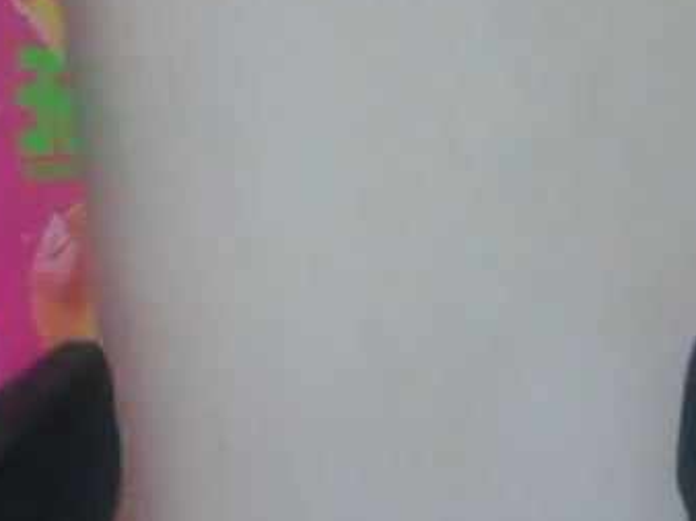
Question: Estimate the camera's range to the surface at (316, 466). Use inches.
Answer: 10.6 in

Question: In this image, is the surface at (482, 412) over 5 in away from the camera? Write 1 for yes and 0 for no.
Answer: 1

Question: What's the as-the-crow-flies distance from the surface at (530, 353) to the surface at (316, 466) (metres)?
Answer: 0.064 m

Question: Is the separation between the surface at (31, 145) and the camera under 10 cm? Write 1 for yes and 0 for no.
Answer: 0

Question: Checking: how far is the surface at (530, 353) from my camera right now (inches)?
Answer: 10.1 in

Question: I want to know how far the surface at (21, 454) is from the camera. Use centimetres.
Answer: 9.7 cm

